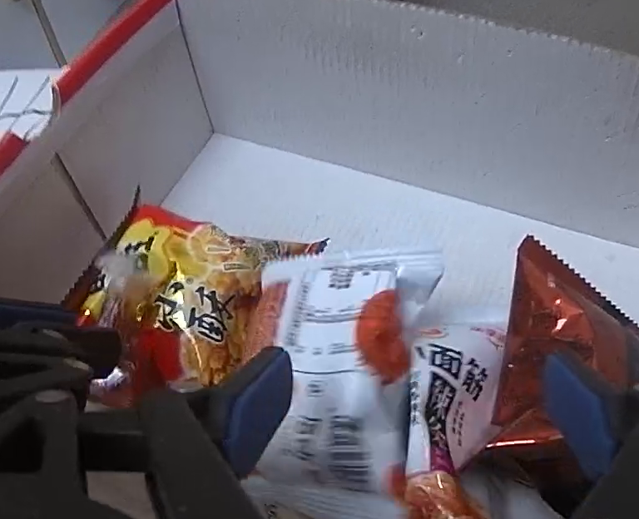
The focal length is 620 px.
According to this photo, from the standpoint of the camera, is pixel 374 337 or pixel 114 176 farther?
pixel 114 176

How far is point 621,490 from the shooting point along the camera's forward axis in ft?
0.206

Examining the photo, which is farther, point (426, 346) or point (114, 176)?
point (114, 176)

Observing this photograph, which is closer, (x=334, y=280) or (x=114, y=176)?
(x=334, y=280)

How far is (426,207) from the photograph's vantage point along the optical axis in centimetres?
31.2

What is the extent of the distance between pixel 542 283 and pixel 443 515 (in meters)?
0.094

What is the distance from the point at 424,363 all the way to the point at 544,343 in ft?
0.143

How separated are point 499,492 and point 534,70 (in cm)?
16.3

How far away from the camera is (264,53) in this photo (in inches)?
11.63

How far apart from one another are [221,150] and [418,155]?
121 millimetres

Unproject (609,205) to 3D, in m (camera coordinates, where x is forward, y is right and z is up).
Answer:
(0.265, 0.134, 0.024)

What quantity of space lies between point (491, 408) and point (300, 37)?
0.185m

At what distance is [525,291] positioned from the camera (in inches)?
8.74

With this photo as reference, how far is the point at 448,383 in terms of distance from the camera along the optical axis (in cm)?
20.6

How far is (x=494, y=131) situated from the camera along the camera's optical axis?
0.869ft

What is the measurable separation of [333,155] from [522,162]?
105 millimetres

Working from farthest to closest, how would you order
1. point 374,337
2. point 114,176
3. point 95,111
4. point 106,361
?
point 114,176 → point 95,111 → point 374,337 → point 106,361

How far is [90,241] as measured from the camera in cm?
29.3

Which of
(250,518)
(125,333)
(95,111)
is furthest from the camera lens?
(95,111)

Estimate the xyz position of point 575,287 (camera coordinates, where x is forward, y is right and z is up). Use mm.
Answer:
(215, 94, -11)

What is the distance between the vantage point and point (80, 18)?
90.6 centimetres

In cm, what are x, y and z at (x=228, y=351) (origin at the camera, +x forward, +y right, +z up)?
(23.5, -3.5, -3.5)

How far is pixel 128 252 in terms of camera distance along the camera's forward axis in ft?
0.833
